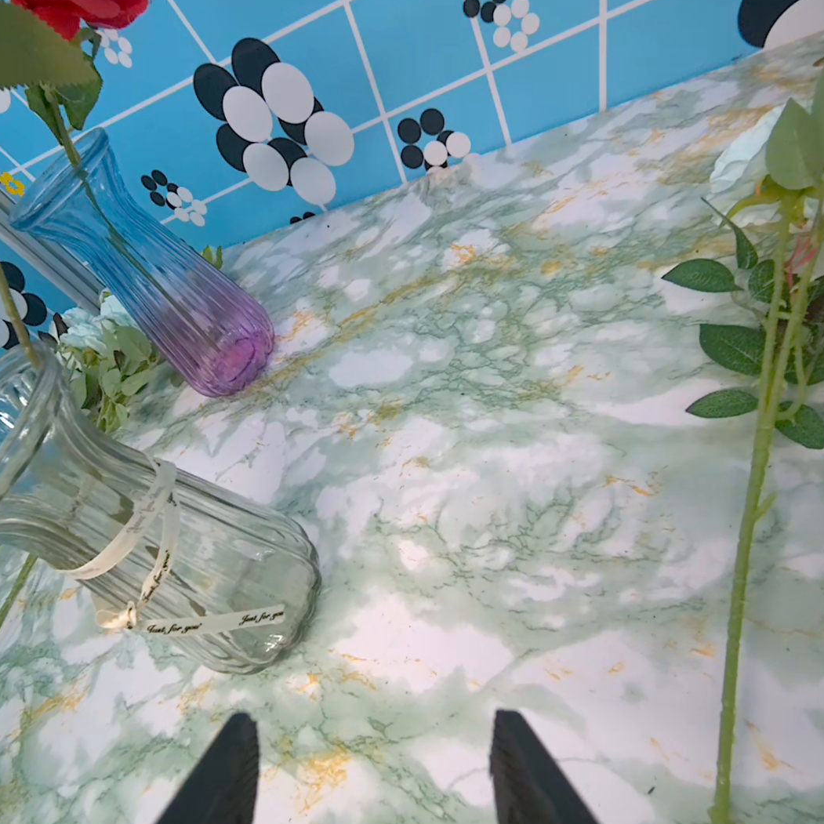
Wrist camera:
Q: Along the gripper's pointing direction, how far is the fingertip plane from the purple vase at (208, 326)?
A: 41.0 cm
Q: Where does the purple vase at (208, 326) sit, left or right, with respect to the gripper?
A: left
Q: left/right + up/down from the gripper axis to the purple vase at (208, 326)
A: left 14.2 cm, then down 3.8 cm
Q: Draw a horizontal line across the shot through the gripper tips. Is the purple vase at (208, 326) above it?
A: yes
